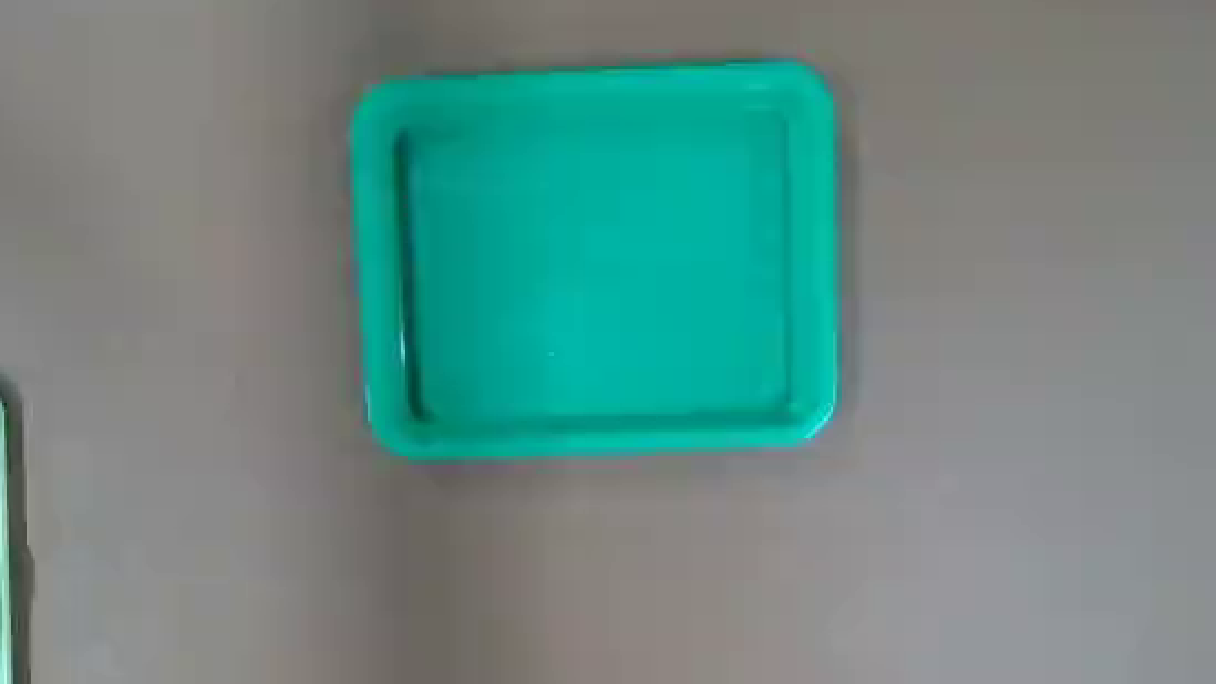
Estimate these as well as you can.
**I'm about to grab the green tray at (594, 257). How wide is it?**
0.337 m

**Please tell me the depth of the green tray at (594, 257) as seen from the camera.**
0.622 m

